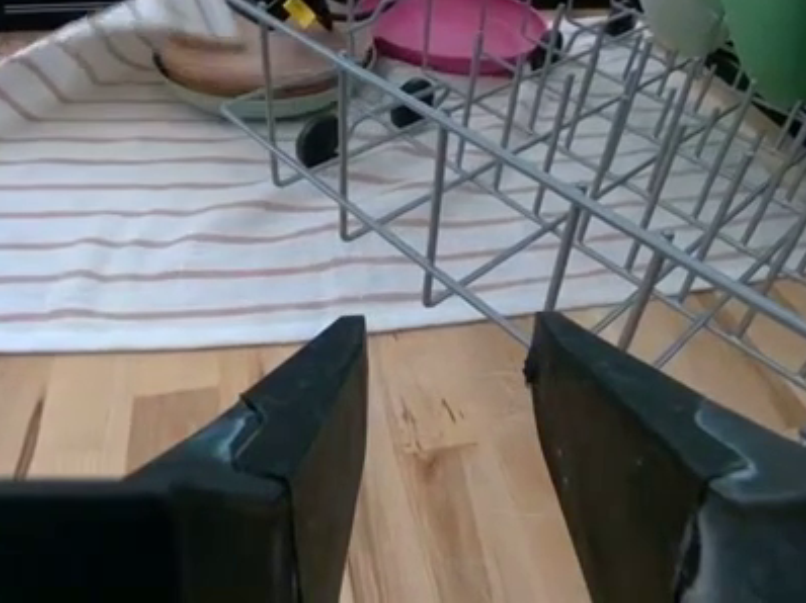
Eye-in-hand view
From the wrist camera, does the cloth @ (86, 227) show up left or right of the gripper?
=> left
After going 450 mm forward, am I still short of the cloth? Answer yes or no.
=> no
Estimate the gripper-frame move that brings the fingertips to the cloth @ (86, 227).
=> left 219 mm, then down 96 mm, then forward 319 mm
